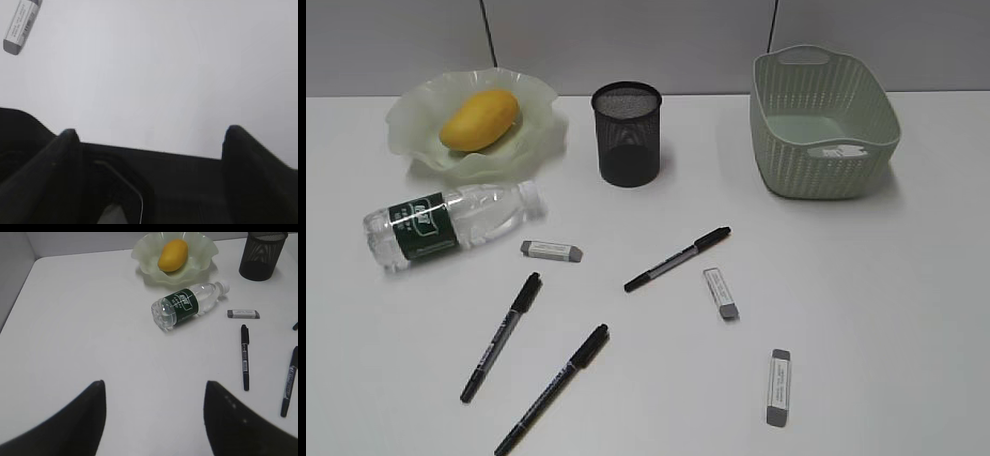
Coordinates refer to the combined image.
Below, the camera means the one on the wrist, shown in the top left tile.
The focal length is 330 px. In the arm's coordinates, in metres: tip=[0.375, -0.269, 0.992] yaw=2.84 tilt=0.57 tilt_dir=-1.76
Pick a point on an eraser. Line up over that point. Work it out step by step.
Eraser: pixel (21, 22)
Spot straight below the gripper: (164, 138)
Offset right in the picture ≈ -0.142 m
Offset up in the picture ≈ 0.118 m
Picture right, in the arm's axes = (cos(yaw), sin(yaw)) = (cos(2.84), sin(2.84)) = (-0.955, 0.297)
Picture up, in the arm's axes = (-sin(yaw), cos(yaw)) = (-0.297, -0.955)
Move = offset right × picture right + offset up × picture up = -0.142 × (-0.955, 0.297) + 0.118 × (-0.297, -0.955) = (0.101, -0.155) m
Target = tip + move = (0.375, -0.269) + (0.101, -0.155) = (0.476, -0.424) m
Distance to move = √(0.101² + (-0.155)²) = 0.185 m
Lined up already (within 0.02 m)? 0.185 ≥ 0.02, so no
